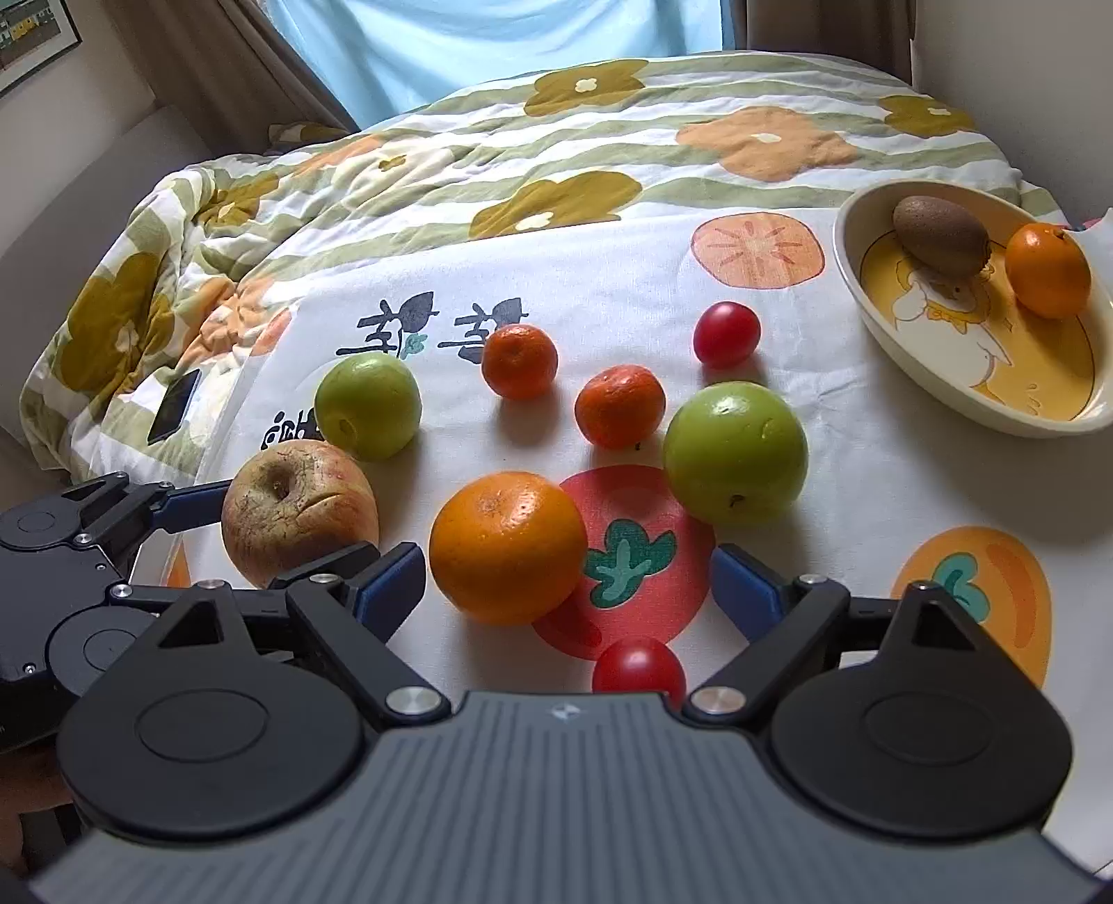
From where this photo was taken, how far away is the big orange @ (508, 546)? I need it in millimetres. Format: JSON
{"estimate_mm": 170}
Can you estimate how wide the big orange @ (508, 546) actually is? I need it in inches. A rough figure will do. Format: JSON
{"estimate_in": 2}
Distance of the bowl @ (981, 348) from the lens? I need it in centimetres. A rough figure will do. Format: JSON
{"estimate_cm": 20}
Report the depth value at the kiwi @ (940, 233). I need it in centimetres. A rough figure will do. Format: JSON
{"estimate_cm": 22}
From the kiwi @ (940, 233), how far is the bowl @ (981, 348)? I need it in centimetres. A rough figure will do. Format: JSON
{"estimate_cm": 7}
